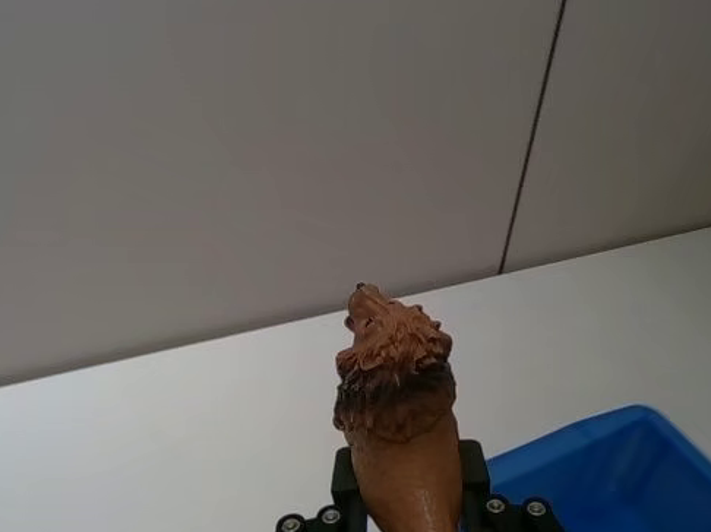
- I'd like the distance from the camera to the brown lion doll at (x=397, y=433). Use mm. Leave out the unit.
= 156
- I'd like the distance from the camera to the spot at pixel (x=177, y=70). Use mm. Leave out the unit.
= 350
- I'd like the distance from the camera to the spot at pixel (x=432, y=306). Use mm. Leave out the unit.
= 504
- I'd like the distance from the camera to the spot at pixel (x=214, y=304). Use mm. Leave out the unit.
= 451
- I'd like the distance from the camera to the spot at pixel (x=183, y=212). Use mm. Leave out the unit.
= 401
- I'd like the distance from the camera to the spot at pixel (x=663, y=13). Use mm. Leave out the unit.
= 470
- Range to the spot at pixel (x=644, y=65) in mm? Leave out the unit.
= 493
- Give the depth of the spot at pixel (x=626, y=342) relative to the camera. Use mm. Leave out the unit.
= 485
